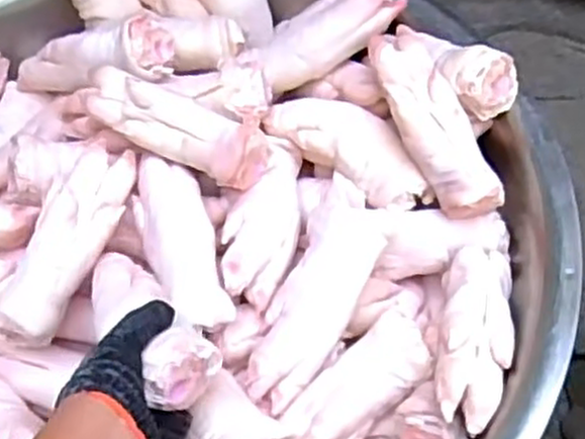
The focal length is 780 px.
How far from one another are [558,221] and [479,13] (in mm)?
496

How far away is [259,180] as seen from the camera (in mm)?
707

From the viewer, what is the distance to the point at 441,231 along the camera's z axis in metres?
0.70

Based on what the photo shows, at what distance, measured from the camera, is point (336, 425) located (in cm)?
61.2

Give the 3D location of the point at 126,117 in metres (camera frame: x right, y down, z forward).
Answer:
(-0.146, -0.090, 0.700)

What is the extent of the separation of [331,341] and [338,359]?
16mm

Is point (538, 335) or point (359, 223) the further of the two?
point (359, 223)

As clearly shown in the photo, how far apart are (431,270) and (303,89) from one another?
216 millimetres

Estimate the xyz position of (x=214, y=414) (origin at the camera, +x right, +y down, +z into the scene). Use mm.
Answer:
(-59, 148, 599)

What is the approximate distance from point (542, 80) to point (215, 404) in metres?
0.64

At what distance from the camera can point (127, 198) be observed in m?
0.69

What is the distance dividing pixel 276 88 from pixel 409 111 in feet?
0.46

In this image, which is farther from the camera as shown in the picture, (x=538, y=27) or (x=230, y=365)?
(x=538, y=27)

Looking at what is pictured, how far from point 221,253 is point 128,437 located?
23.5 centimetres

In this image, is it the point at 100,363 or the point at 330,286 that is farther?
the point at 330,286

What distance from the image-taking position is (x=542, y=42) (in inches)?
41.06

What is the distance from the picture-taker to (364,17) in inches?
28.42

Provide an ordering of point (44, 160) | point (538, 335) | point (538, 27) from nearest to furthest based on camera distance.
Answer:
1. point (538, 335)
2. point (44, 160)
3. point (538, 27)

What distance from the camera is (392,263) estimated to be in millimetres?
704

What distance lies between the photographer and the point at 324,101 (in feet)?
2.40

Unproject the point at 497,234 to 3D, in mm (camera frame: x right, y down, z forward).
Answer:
(183, 13, 693)

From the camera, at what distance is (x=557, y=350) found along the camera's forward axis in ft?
1.88

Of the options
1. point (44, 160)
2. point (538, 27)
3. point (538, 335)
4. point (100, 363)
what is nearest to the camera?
point (100, 363)
